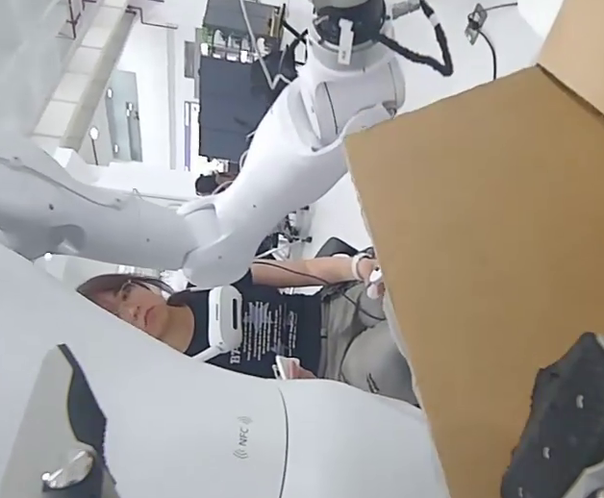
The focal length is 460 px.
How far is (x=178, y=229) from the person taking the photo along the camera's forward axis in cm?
63.4

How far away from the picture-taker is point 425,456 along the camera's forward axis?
43.1 cm

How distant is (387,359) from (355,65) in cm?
68.9

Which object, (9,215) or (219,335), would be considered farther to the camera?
(219,335)

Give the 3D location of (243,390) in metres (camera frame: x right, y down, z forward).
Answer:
(-0.058, 0.133, 0.416)

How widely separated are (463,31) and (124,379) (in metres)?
2.15

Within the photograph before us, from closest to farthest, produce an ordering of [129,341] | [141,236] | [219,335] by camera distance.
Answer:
1. [129,341]
2. [141,236]
3. [219,335]

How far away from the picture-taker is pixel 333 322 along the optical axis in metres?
1.16

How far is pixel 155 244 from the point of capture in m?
0.61

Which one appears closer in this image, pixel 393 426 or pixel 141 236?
pixel 393 426

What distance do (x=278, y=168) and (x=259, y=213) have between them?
83 millimetres

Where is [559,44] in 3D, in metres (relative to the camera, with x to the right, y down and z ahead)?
(0.133, -0.106, 0.248)

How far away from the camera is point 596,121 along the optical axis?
0.22 metres

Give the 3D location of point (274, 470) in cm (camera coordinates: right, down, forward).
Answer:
(-2.6, 18.5, 36.0)

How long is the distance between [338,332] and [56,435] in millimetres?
1072

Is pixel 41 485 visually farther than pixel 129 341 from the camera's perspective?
No

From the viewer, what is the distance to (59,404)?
0.308ft

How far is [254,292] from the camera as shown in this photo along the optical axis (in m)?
1.22

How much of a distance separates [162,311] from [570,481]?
1068 millimetres

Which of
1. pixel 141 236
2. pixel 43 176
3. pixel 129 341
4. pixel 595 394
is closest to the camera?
pixel 595 394

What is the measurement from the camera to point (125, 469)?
0.33m

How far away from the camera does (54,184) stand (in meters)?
0.50

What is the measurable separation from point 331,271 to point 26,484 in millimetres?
1111
